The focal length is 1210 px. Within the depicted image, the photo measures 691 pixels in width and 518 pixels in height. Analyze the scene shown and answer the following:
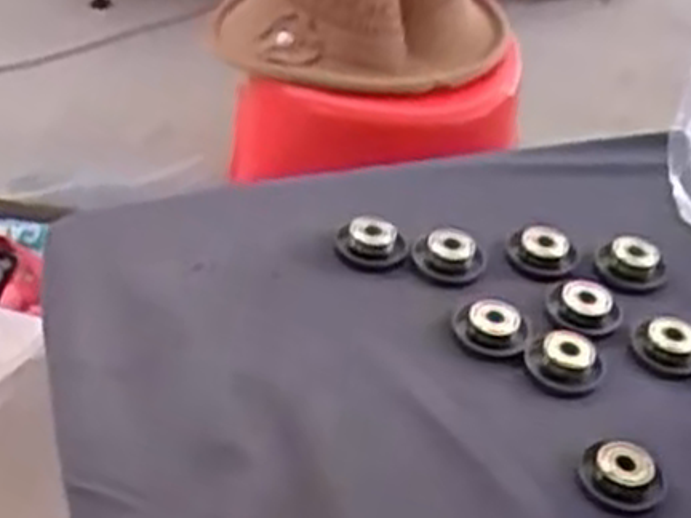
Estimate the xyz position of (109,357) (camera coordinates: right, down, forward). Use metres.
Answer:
(-0.099, 0.041, 0.504)

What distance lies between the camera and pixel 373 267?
1.845 feet

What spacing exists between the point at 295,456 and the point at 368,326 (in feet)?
0.264

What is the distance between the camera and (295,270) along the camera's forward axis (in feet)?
1.817

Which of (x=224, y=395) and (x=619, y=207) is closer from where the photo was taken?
(x=224, y=395)

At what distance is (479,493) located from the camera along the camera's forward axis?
1.541ft

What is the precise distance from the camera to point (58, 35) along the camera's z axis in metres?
1.680

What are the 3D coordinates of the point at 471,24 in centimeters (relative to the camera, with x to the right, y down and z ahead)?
(11.9, -22.2, 116.3)

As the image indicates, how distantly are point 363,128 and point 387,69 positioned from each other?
0.070m

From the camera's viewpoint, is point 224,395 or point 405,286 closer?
point 224,395

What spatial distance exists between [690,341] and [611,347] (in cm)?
3.3

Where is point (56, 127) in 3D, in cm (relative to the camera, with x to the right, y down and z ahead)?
(-34.1, -15.6, 141.4)

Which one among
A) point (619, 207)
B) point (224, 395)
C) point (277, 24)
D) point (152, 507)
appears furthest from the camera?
point (277, 24)

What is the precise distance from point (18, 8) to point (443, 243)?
1.338m

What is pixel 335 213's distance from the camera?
0.580m

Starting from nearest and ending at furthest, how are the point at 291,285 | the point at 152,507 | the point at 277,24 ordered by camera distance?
the point at 152,507
the point at 291,285
the point at 277,24

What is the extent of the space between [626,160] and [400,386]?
8.86 inches

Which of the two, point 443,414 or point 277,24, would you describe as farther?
point 277,24

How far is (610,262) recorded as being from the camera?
1.913 feet

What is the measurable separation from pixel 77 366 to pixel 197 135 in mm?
908

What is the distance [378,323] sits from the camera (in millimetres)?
533

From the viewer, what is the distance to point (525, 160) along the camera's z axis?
2.142ft

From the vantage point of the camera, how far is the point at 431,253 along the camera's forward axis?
56.5 cm
